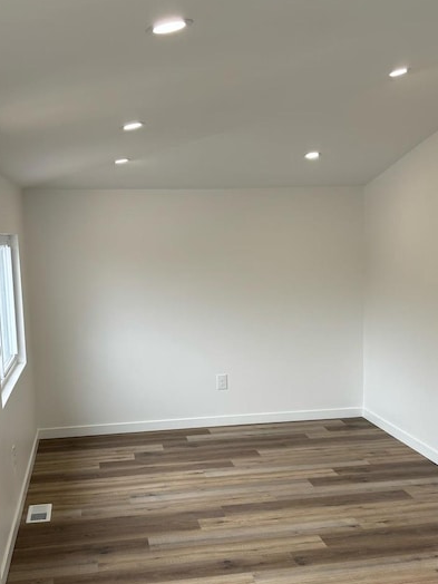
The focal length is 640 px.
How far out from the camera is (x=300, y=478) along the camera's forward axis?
4523mm

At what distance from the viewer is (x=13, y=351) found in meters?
4.93

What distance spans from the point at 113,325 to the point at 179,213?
117 cm

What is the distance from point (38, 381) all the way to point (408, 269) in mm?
3300

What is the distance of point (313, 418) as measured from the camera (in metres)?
6.11

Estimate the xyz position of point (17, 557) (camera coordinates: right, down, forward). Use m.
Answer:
(-1.10, 1.45, 3.39)

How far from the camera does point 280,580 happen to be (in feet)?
10.2

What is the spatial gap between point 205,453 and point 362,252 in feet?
7.92

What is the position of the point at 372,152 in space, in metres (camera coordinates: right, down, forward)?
(1.18, -1.06, 5.00)

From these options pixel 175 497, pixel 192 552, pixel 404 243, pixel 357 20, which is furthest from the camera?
pixel 404 243

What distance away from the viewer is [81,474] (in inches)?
185

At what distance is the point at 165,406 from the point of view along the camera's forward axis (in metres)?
5.87

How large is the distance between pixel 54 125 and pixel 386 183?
3.26 metres

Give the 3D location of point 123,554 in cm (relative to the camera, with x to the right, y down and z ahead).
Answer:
(-53, 144, 341)

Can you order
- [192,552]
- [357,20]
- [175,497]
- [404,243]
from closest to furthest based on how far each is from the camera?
[357,20] < [192,552] < [175,497] < [404,243]

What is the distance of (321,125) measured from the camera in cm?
423

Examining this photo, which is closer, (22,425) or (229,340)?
(22,425)

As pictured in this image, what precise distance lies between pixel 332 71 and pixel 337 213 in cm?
286

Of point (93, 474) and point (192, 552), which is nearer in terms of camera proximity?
point (192, 552)

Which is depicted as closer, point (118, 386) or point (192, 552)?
point (192, 552)

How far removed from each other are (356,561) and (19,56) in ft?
9.23

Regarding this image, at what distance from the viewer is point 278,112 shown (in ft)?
12.6

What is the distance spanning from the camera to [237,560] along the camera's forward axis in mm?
3319
